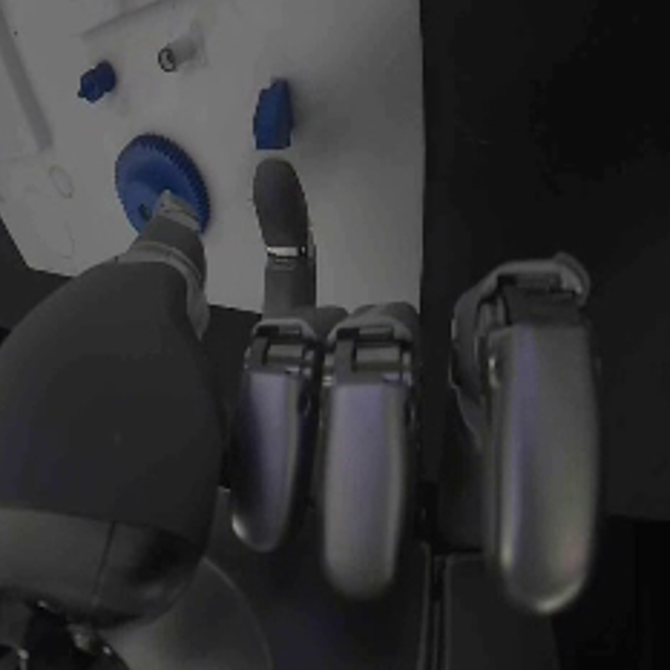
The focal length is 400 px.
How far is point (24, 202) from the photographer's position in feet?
0.817

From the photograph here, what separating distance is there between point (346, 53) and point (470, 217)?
0.080 metres

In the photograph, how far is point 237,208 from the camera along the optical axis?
0.198 metres

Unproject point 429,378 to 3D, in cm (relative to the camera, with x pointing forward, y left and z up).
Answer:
(24.1, -5.8, -2.1)

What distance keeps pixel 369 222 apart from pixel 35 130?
0.702ft

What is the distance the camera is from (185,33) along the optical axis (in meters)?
0.142

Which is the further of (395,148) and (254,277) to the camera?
(254,277)

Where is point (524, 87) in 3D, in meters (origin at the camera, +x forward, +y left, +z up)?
(0.135, -0.078, 0.072)

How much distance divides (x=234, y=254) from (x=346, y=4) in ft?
0.424

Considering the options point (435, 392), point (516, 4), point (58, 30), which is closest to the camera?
point (516, 4)

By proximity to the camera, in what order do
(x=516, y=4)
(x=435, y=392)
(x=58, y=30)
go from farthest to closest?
(x=435, y=392)
(x=58, y=30)
(x=516, y=4)

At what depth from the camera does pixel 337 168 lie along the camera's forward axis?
0.559 feet

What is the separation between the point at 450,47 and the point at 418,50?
13 mm

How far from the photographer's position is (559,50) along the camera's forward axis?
12.2 centimetres

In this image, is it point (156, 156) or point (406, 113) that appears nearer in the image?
point (406, 113)

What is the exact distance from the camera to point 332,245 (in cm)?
19.8

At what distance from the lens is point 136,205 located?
0.187 metres

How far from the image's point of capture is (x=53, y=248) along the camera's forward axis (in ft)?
0.908

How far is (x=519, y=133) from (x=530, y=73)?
0.020 meters

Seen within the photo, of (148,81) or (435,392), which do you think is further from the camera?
(435,392)

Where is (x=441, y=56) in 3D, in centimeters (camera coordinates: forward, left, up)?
(13.5, -4.5, 8.3)

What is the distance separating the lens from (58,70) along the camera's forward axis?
0.539 feet
